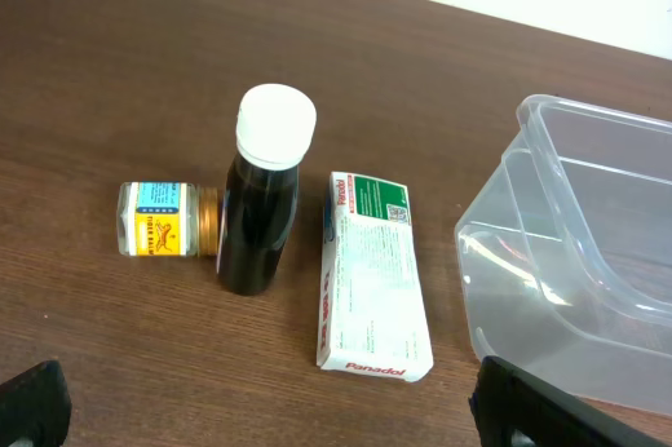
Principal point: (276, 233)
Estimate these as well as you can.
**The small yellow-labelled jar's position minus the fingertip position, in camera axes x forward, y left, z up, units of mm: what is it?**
115, 53, 45

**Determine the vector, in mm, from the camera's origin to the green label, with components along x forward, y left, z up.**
260, -66, 23

